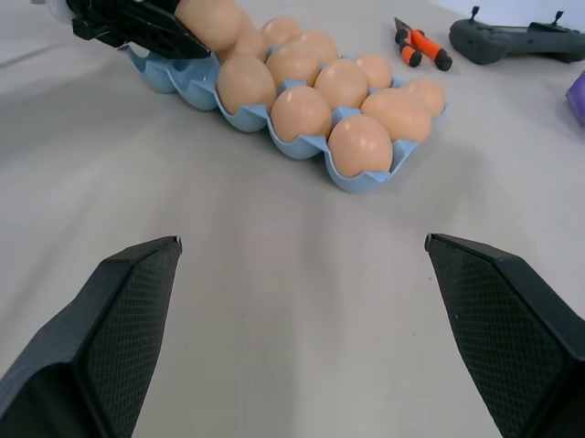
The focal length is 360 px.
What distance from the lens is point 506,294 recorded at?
2.68 inches

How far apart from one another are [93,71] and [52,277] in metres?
0.223

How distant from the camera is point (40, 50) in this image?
0.334 meters

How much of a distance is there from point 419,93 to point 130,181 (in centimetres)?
22.2

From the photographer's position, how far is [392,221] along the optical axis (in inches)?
9.43

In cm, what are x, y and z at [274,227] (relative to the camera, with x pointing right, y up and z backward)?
(-0.8, -0.7, -21.9)

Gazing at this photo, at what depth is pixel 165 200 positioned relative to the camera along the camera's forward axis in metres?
0.222

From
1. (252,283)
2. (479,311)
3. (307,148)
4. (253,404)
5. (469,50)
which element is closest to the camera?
(479,311)

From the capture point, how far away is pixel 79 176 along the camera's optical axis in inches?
8.93

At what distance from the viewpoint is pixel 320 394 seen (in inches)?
6.06

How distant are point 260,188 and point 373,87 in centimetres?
13.3

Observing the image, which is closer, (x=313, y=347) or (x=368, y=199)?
(x=313, y=347)

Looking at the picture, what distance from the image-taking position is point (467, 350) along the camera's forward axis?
0.082m

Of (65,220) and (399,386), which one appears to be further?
(65,220)

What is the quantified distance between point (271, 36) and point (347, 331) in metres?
0.268

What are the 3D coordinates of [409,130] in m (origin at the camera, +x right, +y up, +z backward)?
(0.085, 0.061, -0.252)

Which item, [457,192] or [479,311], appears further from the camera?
[457,192]

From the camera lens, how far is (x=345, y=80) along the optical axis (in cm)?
27.0

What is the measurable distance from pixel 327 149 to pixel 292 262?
7.7 cm

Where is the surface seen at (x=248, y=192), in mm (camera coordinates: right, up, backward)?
(-26, 16, -239)

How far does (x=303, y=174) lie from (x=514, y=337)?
205 mm

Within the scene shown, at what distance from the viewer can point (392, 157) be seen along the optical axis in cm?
23.6

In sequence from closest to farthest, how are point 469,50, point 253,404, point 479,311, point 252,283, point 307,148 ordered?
point 479,311 → point 253,404 → point 252,283 → point 307,148 → point 469,50
